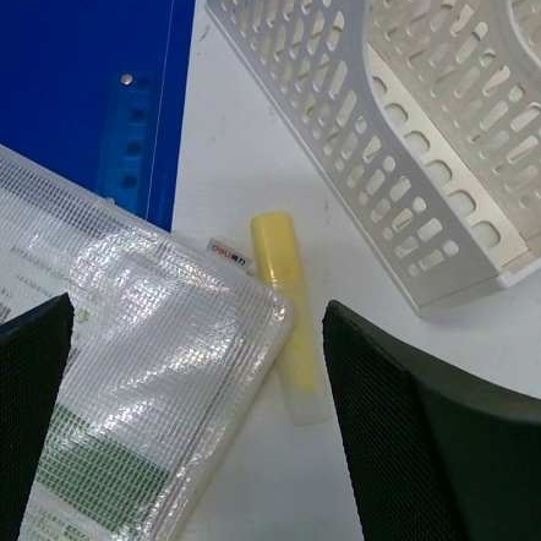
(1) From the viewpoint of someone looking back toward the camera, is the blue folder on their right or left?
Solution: Right.
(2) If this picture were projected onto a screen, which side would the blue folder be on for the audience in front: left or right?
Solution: Left.
